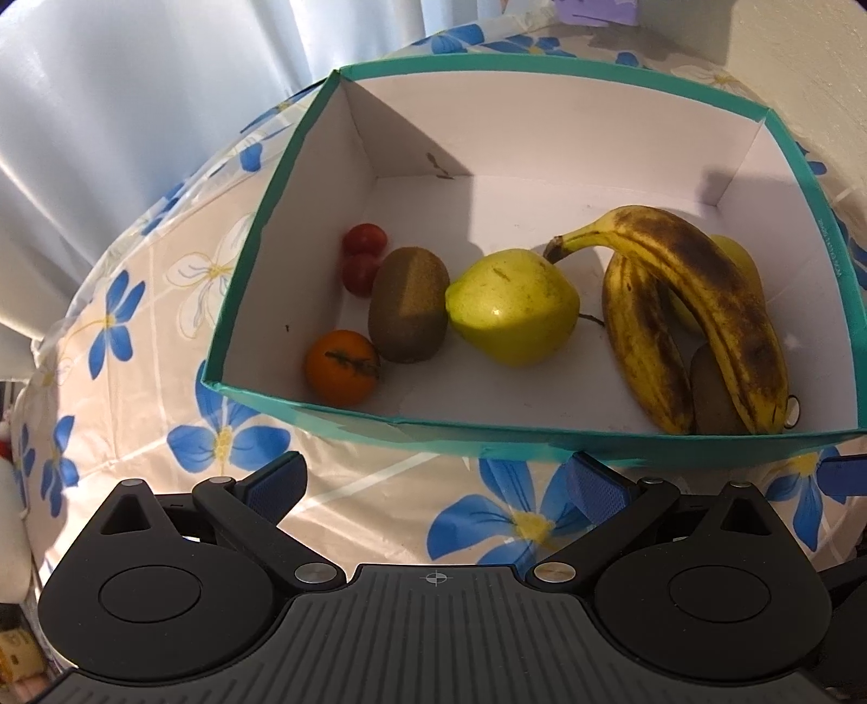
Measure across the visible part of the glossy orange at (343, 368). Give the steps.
True size: about 4.2 cm
Endpoints: (303, 368), (379, 368)
Size in the image = 379 - 303 = 76 px
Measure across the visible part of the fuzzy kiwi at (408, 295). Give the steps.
True size: about 6.7 cm
Endpoints: (407, 363), (410, 246)
Size in the image = sqrt((410 - 407)^2 + (363 - 246)^2) = 117 px
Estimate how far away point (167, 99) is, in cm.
29.1
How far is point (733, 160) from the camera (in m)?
0.201
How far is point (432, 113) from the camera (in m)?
0.233
